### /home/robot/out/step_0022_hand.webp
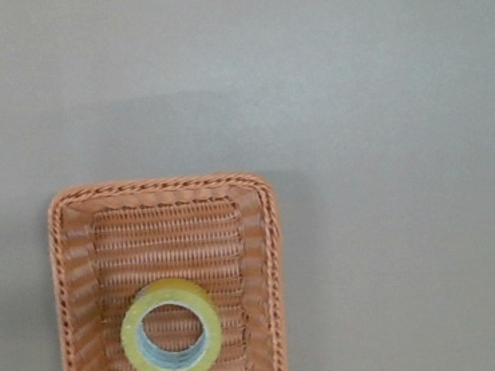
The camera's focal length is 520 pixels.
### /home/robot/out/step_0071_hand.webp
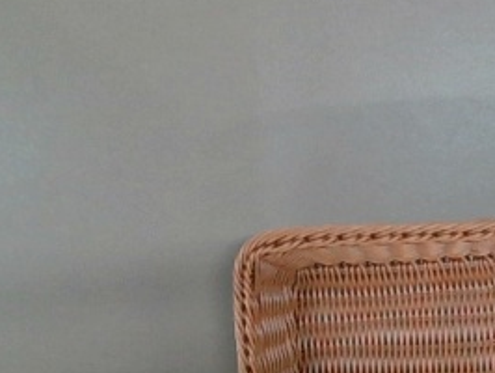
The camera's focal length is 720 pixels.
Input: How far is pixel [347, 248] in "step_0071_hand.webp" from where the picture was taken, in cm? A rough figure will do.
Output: 55 cm
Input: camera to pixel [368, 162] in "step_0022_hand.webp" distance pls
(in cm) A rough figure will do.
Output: 62 cm
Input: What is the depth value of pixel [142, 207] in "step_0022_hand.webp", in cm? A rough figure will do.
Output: 59 cm
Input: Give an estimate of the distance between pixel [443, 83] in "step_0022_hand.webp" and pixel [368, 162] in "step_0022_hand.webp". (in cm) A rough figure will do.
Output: 12 cm
